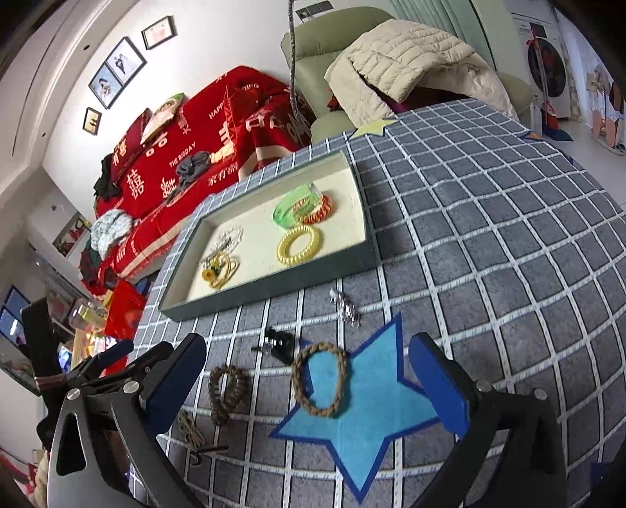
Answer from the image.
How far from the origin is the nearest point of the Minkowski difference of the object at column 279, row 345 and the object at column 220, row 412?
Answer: ~2.2cm
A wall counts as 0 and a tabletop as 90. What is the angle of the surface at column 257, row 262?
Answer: ~89 deg
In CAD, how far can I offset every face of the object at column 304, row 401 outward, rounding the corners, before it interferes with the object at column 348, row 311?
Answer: ~2.7cm
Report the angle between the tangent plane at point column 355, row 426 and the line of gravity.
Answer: ~90 deg
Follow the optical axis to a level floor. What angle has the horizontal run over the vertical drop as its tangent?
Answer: ~50 deg
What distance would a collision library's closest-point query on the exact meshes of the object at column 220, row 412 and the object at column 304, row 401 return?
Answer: ~4.8cm
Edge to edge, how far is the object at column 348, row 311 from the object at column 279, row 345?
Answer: ~4.4cm
